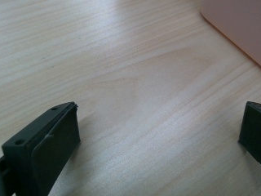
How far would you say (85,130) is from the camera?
103 millimetres

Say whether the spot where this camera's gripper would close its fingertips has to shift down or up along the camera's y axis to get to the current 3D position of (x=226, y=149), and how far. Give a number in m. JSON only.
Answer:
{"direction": "down", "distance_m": 0.021}

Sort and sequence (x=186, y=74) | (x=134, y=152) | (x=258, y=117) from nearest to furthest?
(x=258, y=117)
(x=134, y=152)
(x=186, y=74)

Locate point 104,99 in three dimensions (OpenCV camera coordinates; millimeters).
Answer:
(-16, 1, 111)

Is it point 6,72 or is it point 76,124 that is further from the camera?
point 6,72

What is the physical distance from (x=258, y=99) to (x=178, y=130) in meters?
0.056

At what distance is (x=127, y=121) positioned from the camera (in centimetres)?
10.4

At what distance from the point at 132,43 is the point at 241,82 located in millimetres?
80

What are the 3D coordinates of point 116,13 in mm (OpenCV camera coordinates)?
(-12, -70, 148)

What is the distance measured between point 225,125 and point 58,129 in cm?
8.9

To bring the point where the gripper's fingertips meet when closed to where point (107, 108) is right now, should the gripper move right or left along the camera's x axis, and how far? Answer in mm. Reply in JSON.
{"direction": "left", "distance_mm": 31}

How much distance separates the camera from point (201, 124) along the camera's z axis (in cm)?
10.1

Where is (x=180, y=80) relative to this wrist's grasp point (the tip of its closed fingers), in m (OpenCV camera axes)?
(0.016, -0.019, 0.002)

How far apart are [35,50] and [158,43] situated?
9.0cm

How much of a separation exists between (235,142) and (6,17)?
0.191 metres

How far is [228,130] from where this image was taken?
0.323 feet

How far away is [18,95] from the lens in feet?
0.379

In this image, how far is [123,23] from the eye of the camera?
0.141 m

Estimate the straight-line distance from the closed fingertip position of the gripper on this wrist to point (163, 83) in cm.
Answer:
1.8

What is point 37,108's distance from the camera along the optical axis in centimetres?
11.1

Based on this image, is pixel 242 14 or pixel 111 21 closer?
pixel 242 14

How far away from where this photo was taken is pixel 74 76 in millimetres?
120

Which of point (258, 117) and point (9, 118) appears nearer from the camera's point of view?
point (258, 117)

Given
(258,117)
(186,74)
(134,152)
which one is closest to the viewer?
(258,117)

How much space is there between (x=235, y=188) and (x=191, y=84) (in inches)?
2.45

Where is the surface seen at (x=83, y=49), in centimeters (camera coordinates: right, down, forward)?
(-3.4, -3.5, 13.1)

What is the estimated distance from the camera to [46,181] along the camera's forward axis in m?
0.065
